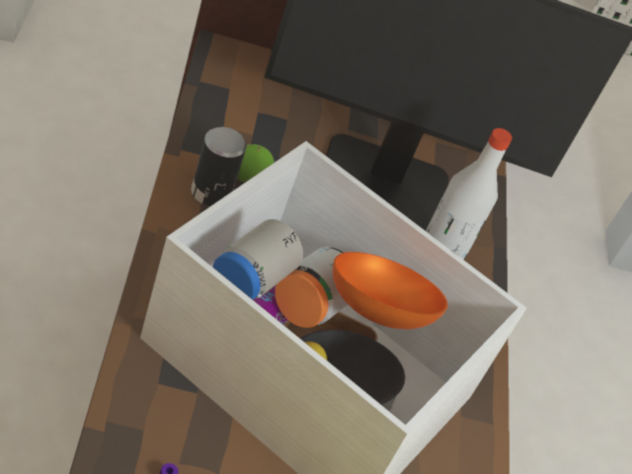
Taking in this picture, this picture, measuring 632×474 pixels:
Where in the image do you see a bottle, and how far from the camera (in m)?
(469, 198), 1.775 m

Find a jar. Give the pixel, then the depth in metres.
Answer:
(261, 258), 1.539 metres

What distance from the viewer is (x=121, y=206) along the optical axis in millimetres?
2791

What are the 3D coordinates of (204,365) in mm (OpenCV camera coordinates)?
(-152, 177, 1617)

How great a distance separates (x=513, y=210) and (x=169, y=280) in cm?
174.8

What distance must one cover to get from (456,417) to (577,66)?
0.560 metres

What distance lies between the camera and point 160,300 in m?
1.607

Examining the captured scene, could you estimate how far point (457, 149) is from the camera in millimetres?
2154

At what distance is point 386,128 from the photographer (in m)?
2.139

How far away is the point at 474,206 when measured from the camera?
1779 millimetres

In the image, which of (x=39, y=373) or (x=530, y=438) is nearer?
(x=39, y=373)

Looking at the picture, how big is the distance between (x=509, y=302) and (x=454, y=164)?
0.551 meters

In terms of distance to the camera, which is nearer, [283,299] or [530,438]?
[283,299]

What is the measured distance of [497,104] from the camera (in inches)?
73.51

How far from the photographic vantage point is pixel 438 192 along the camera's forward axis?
2.047 meters

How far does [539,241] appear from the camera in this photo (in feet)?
10.178

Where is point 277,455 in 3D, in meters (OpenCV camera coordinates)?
(-0.052, 0.299, 1.613)

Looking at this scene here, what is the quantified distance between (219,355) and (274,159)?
0.517 meters

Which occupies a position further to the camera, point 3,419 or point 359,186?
point 3,419
